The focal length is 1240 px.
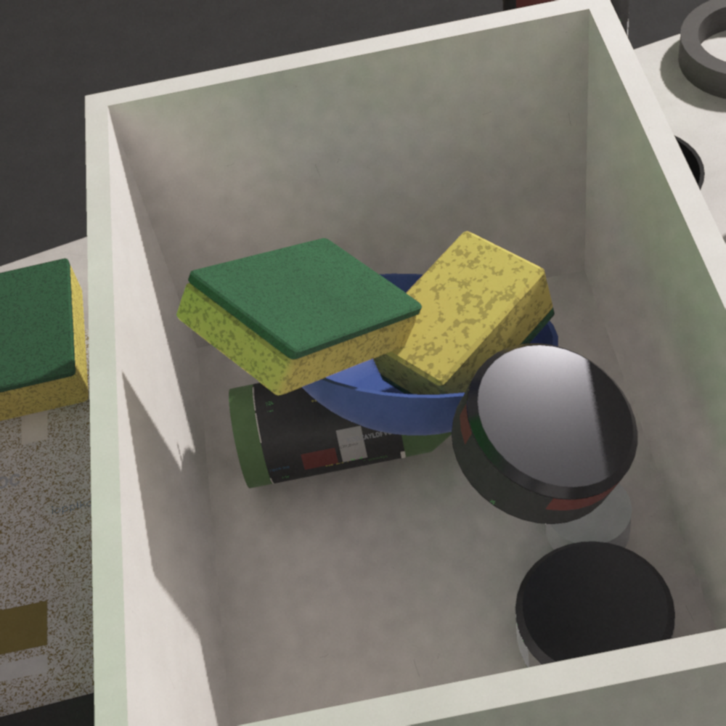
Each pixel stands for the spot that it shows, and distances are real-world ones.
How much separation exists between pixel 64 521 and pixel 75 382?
97 mm

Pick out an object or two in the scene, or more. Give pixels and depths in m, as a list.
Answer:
- sponge [297,313]: 0.580 m

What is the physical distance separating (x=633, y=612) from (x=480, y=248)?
211 millimetres

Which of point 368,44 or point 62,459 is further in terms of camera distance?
point 62,459

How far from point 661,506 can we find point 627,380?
9.1 cm

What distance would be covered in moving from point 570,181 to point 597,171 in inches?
1.55

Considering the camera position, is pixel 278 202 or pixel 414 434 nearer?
pixel 414 434

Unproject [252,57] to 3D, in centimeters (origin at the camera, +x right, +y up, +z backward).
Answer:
(-19.2, 52.9, -215.1)

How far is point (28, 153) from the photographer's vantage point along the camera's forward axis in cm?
206.9

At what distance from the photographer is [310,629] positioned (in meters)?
0.719

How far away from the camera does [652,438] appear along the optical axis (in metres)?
0.753

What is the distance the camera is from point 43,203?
78.22 inches

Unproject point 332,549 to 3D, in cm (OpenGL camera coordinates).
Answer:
(-1.8, -11.3, -75.0)

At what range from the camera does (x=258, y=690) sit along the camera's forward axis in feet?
2.295

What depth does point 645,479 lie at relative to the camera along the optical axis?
75.2 centimetres

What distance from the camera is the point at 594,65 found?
2.320 ft

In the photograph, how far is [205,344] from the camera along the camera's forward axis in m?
0.862

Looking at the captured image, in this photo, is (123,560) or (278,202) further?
(278,202)
